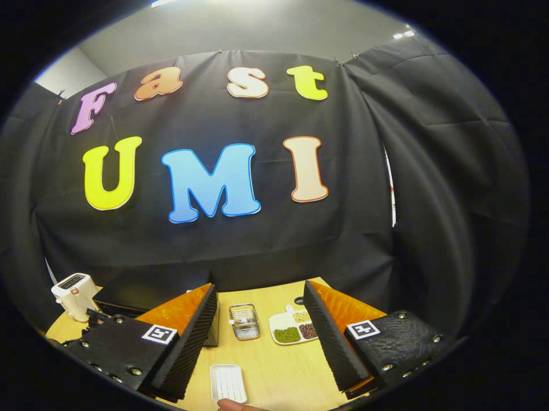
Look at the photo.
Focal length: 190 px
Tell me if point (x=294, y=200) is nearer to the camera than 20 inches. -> no
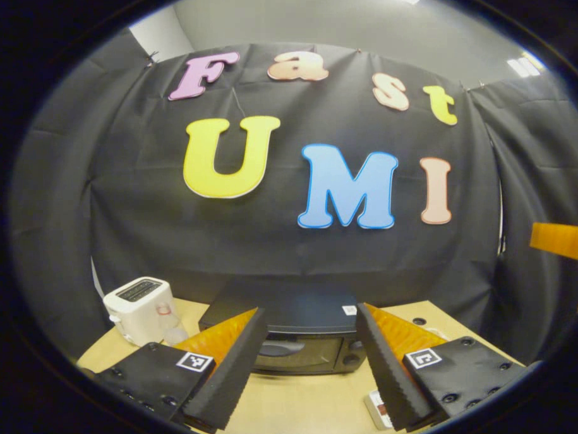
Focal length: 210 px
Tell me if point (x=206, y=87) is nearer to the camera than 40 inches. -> yes
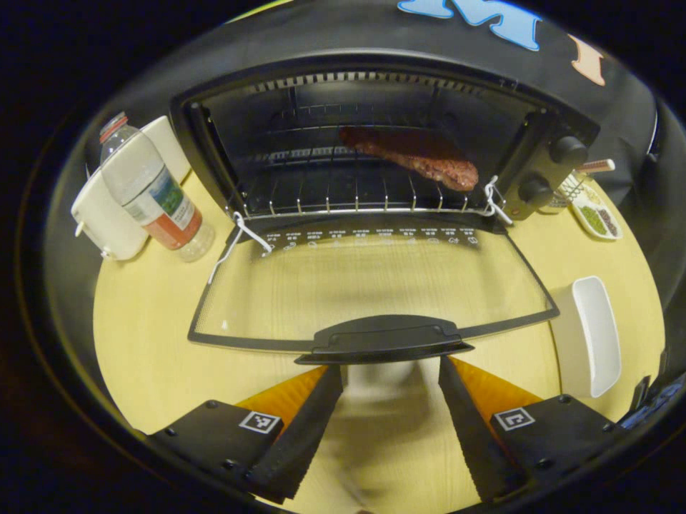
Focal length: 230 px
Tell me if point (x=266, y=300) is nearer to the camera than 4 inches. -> no
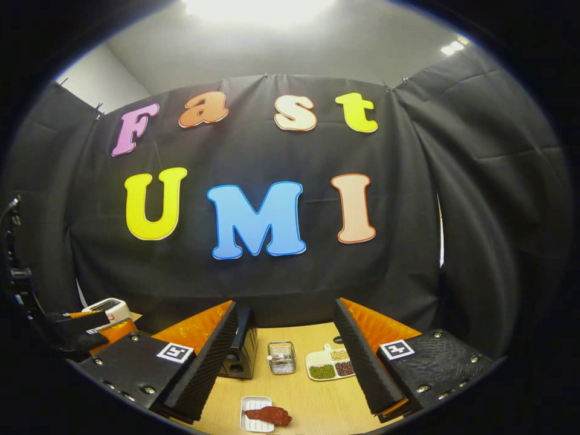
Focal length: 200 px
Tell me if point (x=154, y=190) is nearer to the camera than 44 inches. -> yes
